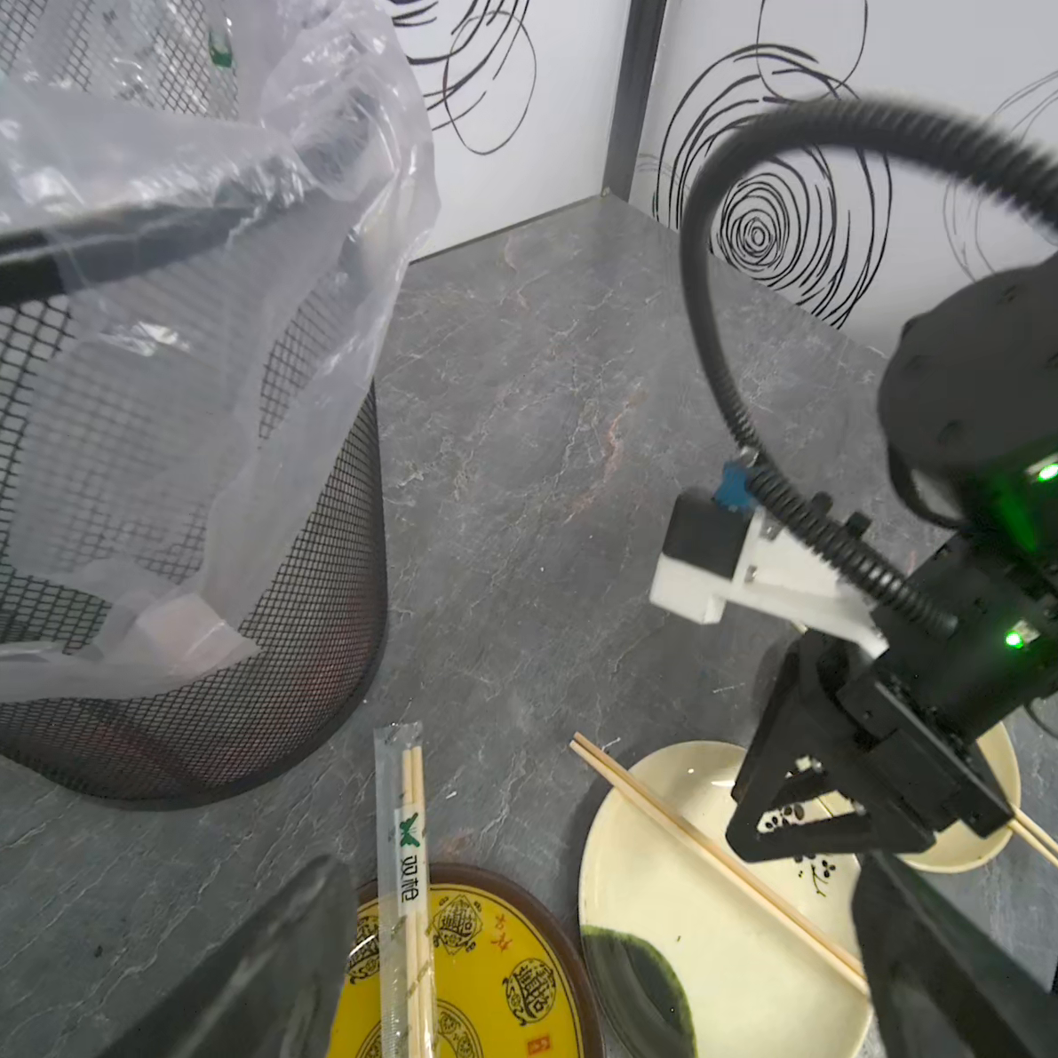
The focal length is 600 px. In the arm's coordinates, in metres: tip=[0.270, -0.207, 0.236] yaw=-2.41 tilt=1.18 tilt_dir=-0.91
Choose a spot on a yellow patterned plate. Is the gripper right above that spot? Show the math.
Yellow patterned plate: pixel (520, 1015)
Where the gripper would land: (512, 1007)
Gap right in the picture ≈ 0.004 m
Gap up in the picture ≈ -0.002 m
Picture right, in the arm's axes = (cos(yaw), sin(yaw)) = (cos(-2.41), sin(-2.41)) = (-0.744, -0.668)
Picture up, in the arm's axes = (-sin(yaw), cos(yaw)) = (0.668, -0.744)
Move = gap right × picture right + gap up × picture up = 0.004 × (-0.744, -0.668) + (-0.002) × (0.668, -0.744) = (-0.004, -0.001) m
New position = tip + move = (0.270, -0.207) + (-0.004, -0.001) = (0.266, -0.208) m
Distance to move = √((-0.004)² + (-0.001)²) = 0.004 m
Lined up (within 0.02 m)? 0.004 < 0.02, so yes
